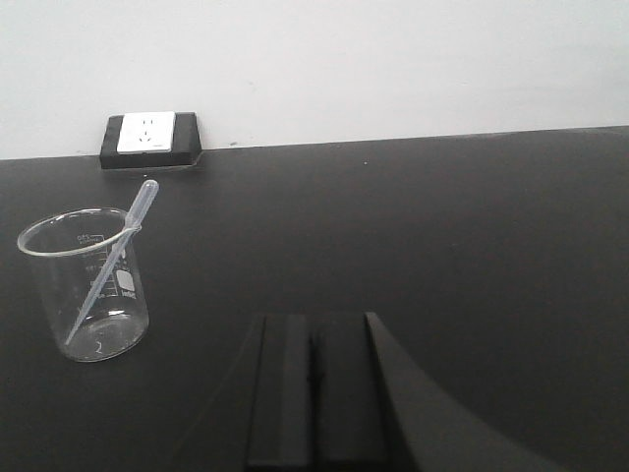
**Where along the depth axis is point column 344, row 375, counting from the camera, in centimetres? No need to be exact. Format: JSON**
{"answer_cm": 9}

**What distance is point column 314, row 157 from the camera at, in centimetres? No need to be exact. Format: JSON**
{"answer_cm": 80}

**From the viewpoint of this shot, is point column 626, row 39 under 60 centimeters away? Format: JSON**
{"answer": false}

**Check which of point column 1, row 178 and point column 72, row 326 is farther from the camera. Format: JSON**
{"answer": "point column 1, row 178"}

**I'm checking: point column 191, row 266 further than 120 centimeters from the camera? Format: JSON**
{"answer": false}

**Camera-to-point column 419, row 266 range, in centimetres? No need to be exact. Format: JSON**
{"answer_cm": 47}

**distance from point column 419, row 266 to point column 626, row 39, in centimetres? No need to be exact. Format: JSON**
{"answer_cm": 66}

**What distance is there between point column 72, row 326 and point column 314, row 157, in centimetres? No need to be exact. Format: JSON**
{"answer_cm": 51}

